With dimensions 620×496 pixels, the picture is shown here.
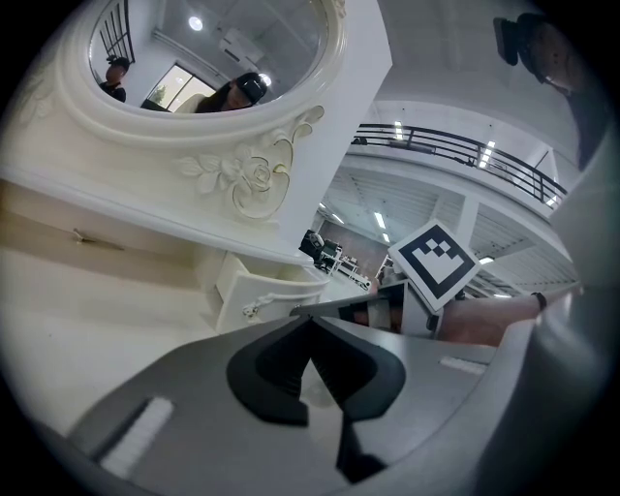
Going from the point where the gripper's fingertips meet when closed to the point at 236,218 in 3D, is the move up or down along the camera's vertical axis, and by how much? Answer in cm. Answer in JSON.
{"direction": "up", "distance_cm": 10.7}

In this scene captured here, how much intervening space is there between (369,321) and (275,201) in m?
0.283

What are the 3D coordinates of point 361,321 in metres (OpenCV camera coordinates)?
(0.049, 0.070, 0.123)

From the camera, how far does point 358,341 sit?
6.9 cm

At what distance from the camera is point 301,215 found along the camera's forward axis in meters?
0.442

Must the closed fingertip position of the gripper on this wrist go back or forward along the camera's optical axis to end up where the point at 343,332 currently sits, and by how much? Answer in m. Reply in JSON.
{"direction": "back", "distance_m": 0.030}

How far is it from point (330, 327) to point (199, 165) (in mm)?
274

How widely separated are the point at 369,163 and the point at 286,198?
8.573 feet

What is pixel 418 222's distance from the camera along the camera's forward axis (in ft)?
10.081

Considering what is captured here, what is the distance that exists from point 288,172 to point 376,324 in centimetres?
31.0

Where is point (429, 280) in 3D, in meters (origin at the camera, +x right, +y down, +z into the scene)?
(0.095, 0.027, 0.095)

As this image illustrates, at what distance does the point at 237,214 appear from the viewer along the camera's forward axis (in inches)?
10.26

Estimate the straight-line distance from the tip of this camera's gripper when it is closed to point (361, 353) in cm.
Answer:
5.3

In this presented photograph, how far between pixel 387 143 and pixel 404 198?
45.44 inches

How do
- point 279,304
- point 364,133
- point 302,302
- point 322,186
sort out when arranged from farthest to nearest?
point 364,133
point 322,186
point 302,302
point 279,304

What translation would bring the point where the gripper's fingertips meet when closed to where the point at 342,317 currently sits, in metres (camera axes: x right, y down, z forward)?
(0.023, 0.014, 0.019)

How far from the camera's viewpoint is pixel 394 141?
226.5 cm

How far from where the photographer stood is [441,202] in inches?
77.26

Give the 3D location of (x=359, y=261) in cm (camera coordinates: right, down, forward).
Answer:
(177.6, 52.3, 495.5)

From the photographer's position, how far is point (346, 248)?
5271 millimetres

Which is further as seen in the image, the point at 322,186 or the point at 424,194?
the point at 424,194

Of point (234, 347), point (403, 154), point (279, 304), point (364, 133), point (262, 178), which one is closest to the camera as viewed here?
point (234, 347)

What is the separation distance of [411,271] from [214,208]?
0.292 meters

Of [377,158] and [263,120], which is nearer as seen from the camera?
[263,120]

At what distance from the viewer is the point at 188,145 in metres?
0.148

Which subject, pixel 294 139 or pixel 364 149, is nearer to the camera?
pixel 294 139

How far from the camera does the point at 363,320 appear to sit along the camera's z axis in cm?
12.3
